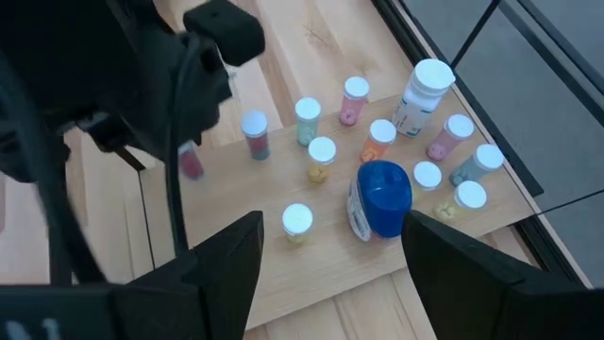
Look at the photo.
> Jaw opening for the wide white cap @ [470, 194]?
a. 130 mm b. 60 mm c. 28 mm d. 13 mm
c
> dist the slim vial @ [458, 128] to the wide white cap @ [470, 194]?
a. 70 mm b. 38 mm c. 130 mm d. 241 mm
a
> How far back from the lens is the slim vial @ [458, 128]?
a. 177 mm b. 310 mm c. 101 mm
b
